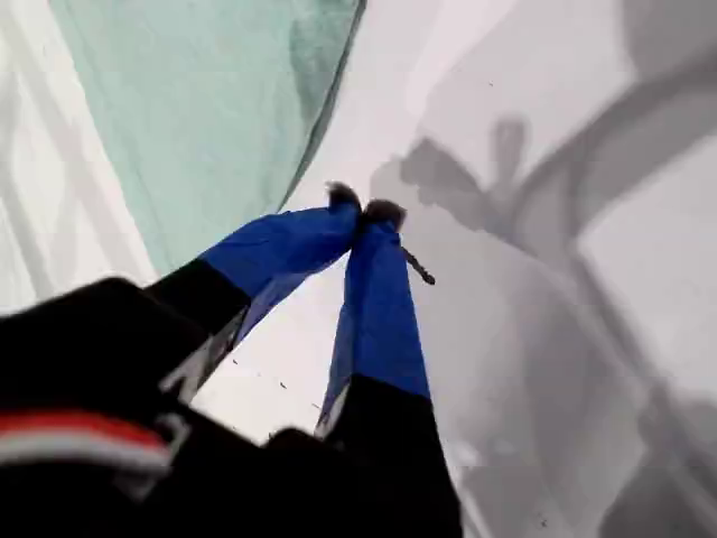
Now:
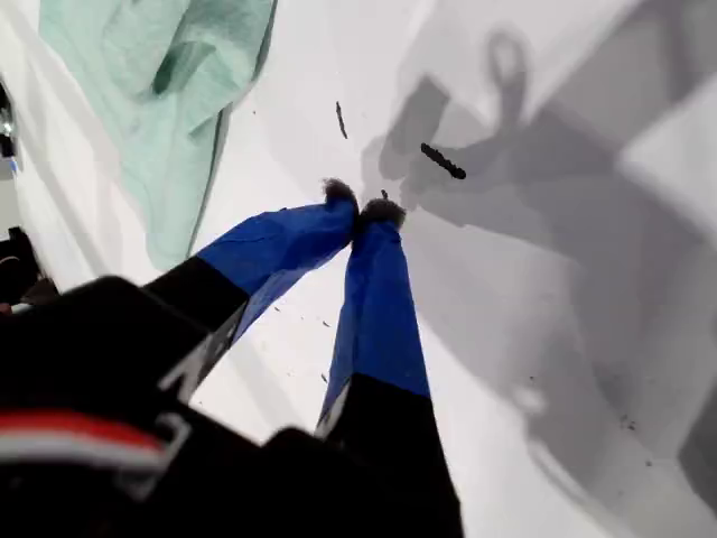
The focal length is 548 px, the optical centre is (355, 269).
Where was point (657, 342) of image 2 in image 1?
[583, 458]
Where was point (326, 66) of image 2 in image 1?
[341, 169]
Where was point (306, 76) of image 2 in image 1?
[320, 171]
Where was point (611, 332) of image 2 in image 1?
[548, 443]
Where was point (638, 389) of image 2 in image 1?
[562, 493]
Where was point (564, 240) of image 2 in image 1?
[523, 362]
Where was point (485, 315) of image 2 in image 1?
[445, 407]
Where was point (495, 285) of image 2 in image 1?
[459, 384]
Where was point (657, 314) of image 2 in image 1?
[587, 436]
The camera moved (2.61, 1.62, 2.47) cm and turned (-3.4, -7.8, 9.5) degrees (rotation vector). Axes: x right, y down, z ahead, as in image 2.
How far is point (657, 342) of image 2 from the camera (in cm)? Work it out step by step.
Match in image 1: (583, 458)
Lens distortion: small
Without the rotation = (583, 458) rotated by (3.4, 7.8, -9.5) degrees = (699, 386)
Disparity in y = 386 - 342 = 44 px
Pixels from centre = 386 - 269 = 117 px
Depth = (focal length × move down - pixels from centre × move ahead) / disparity = (548 × 1.62 - 117 × 2.47) / 44 = (887.76 - 288.99) / 44 = 598.77 / 44 = 13.6 cm
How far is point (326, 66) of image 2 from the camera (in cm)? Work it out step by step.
Match in image 1: (341, 169)
Lens distortion: small
Without the rotation = (341, 169) rotated by (3.4, 7.8, -9.5) degrees = (396, 132)
Disparity in x = 396 - 326 = 70 px
Pixels from centre = 396 - 355 = 41 px
Depth = (focal length × move right - pixels from centre × move ahead) / disparity = (548 × 2.61 - 41 × 2.47) / 70 = (1430.28 - 101.27) / 70 = 1329.01 / 70 = 19.0 cm
